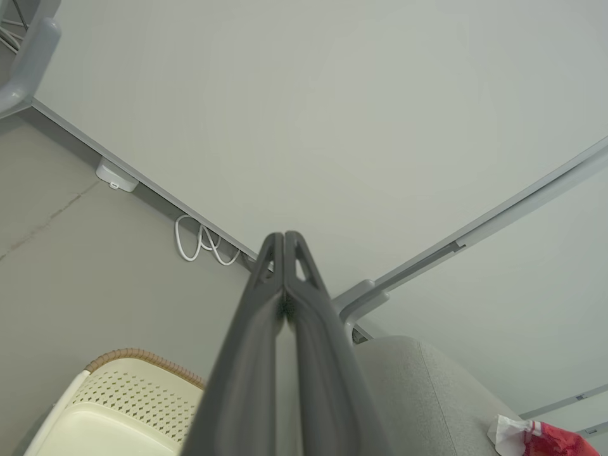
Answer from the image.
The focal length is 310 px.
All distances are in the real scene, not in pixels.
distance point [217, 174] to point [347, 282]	49.7 centimeters
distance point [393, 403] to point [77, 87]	88.0 centimeters
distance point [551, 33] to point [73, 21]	89.8 centimeters
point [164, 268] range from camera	71.3 centimeters
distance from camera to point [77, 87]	59.8 centimeters
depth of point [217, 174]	72.2 centimeters
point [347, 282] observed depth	94.6 centimeters
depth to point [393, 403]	58.1 centimeters
